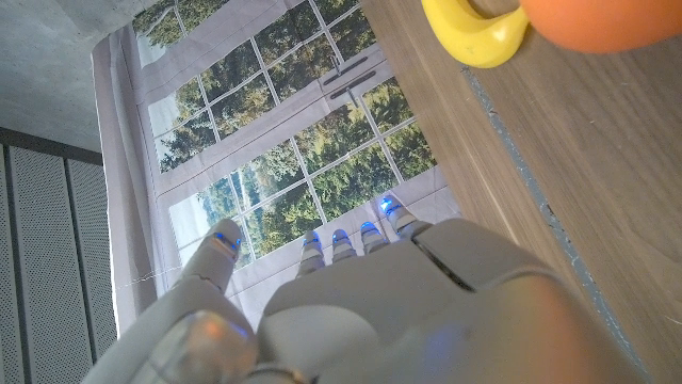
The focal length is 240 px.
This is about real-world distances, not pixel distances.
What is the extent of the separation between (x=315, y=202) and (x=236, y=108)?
13.94 inches

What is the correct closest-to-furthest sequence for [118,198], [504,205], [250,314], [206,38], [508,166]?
[508,166] < [504,205] < [250,314] < [118,198] < [206,38]

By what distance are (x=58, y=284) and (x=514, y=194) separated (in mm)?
1611

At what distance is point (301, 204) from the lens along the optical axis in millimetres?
586

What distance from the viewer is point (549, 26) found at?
0.097m

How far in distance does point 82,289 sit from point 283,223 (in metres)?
1.157

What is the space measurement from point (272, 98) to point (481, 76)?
1.738 feet

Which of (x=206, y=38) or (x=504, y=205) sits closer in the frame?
(x=504, y=205)

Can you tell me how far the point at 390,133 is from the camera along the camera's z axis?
22.30 inches

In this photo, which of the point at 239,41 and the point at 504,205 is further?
the point at 239,41

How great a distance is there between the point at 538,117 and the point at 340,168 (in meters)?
0.405

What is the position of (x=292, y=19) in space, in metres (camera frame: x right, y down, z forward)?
(-0.123, -0.465, 0.679)

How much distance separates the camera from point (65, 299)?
1.016 meters

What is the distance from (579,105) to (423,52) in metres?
0.262

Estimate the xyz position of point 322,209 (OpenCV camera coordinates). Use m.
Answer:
(-0.032, 0.026, 0.572)

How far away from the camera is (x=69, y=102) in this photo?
1.069 metres

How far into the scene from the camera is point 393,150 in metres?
0.559

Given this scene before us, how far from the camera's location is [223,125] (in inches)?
26.75

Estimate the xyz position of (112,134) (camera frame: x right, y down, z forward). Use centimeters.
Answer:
(-69.5, -17.9, 74.3)

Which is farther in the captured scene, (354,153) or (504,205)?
(354,153)

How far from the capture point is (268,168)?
0.622m

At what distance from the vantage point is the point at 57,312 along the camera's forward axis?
3.226 feet

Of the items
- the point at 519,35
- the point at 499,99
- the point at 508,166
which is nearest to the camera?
the point at 519,35
